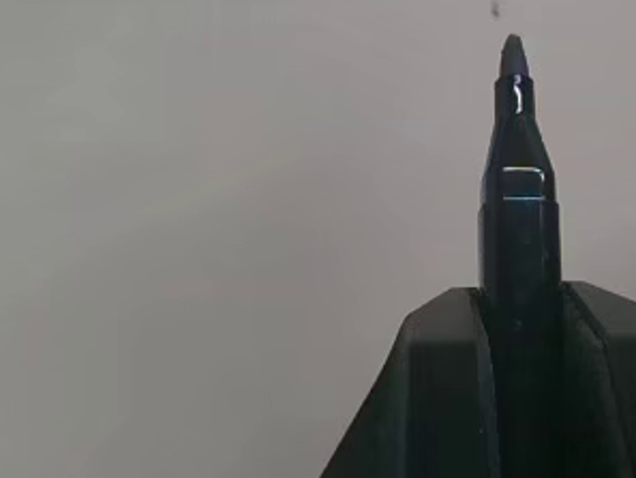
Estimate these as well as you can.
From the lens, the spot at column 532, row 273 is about 8.8 cm away.
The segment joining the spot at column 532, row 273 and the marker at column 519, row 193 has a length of 0.9 cm.
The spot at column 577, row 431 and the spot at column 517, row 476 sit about 0.8 cm from each other.
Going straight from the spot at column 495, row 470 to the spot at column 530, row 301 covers 2.7 cm.
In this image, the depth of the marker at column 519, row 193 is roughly 9.1 cm.
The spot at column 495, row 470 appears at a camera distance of 6.4 cm.
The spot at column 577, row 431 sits 7.6 cm from the camera.
